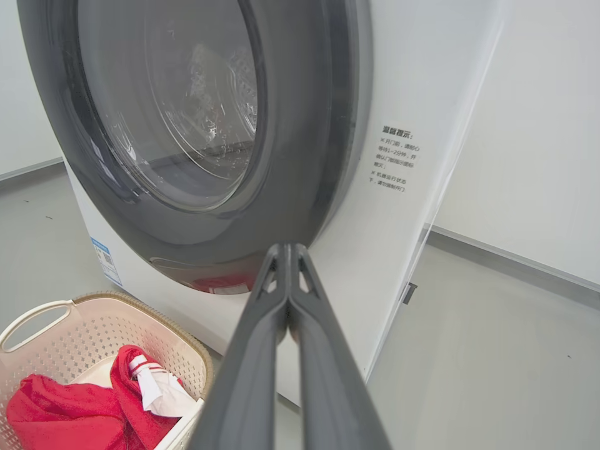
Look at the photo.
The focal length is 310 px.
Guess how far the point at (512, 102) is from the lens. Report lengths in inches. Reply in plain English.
The range from the camera to the point at (512, 102) is 30.1 inches.
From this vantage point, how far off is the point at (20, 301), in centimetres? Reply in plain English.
The depth of the point at (20, 301) is 60.9 centimetres.
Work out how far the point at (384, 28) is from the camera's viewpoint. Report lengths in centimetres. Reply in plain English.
The camera is separated from the point at (384, 28) by 24.1 centimetres.
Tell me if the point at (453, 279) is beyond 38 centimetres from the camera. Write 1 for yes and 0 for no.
1
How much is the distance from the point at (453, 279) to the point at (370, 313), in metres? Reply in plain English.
The distance of the point at (453, 279) from the point at (370, 313) is about 0.652 metres.
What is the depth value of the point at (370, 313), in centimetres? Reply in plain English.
The point at (370, 313) has a depth from the camera of 33.2 centimetres.
